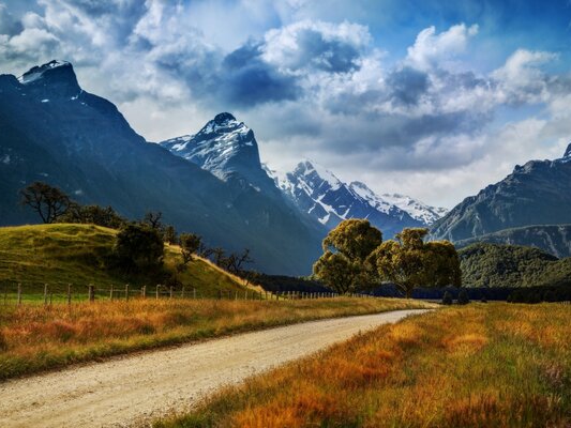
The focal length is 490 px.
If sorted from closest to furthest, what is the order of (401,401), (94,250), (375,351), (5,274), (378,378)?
(401,401)
(378,378)
(375,351)
(5,274)
(94,250)

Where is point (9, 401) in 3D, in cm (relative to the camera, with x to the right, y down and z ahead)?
(-588, 400, 1062)

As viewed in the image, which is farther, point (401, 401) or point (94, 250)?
point (94, 250)

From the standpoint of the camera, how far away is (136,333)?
2107 cm

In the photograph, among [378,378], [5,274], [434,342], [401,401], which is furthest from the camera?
[5,274]

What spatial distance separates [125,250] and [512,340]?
2398 inches

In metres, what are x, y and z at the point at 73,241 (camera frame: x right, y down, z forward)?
(-29.15, 3.77, 68.50)

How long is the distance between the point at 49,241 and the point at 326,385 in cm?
6638

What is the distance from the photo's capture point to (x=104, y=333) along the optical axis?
1976 centimetres

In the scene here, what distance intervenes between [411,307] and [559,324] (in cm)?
5034

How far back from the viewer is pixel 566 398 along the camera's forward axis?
24.1ft

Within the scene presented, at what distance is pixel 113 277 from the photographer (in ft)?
213

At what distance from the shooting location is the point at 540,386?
25.4 feet

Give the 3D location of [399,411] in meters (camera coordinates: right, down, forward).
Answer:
(1.51, 2.63, 6.54)

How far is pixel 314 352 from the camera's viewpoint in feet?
53.0

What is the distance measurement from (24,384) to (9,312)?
8.81 meters

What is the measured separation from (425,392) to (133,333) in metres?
15.9

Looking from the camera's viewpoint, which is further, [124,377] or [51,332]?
[51,332]

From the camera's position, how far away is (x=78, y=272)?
61.0 metres

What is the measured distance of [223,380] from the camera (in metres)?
13.0

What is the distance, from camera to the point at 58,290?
53707mm

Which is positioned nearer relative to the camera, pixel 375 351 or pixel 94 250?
pixel 375 351

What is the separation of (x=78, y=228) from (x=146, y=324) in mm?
58248
